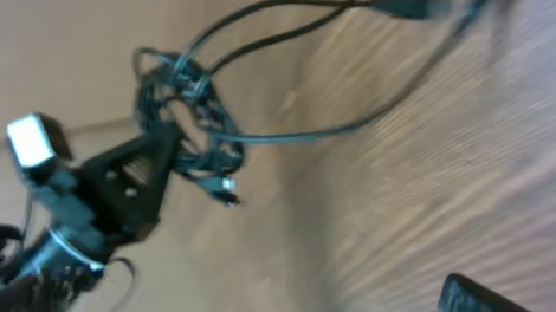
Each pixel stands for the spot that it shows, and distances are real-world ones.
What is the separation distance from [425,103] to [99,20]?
65.0 cm

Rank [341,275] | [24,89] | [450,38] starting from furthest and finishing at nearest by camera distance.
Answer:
[24,89] → [341,275] → [450,38]

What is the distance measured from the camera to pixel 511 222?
0.814 feet

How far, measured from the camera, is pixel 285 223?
0.505m

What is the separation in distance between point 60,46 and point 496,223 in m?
0.772

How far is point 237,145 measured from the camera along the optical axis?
27.9 centimetres

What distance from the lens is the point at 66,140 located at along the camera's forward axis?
1.075 ft

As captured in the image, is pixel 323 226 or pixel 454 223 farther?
pixel 323 226

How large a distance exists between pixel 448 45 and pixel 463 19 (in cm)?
1.8

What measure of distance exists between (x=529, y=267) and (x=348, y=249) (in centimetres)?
17.9

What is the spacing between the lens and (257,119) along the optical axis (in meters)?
0.493

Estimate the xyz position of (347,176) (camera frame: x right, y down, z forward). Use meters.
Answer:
(0.066, 0.020, 0.372)

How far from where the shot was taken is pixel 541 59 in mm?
209

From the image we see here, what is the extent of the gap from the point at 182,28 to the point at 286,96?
0.311m

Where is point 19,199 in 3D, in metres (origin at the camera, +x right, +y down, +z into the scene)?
(-0.644, 0.108, 0.915)

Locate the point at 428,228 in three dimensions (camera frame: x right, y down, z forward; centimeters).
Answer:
(11.7, 5.6, 30.5)

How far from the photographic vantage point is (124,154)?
29.4 centimetres

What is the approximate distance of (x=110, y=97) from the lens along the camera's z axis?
3.077 feet

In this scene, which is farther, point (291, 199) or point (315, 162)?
point (291, 199)

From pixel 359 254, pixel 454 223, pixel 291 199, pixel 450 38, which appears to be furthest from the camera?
pixel 291 199

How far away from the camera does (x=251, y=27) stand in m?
0.447

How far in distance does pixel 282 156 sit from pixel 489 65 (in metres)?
0.267

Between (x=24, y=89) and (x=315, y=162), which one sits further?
(x=24, y=89)
